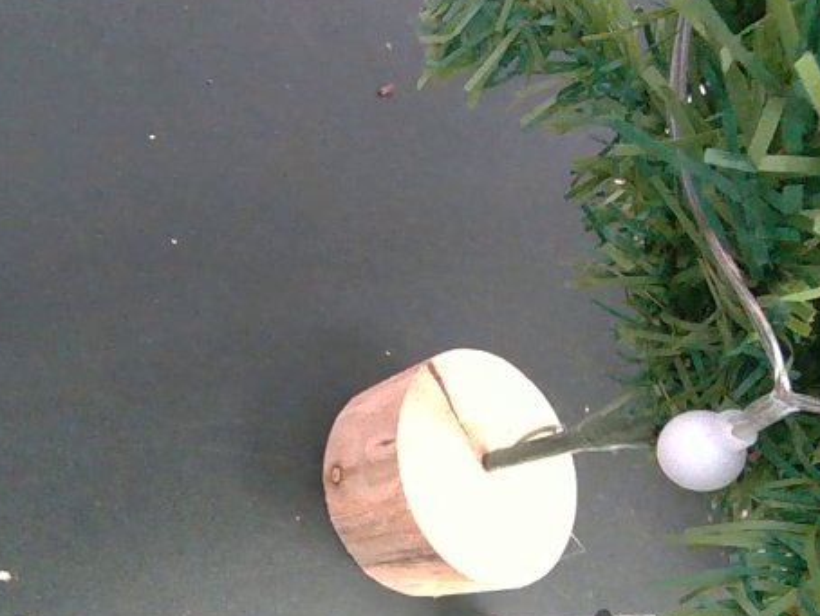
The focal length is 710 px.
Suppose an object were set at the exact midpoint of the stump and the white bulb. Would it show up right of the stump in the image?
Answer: yes
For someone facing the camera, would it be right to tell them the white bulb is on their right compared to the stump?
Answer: no
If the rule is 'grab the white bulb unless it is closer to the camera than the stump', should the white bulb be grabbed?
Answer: no
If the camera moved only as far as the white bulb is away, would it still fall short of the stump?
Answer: yes
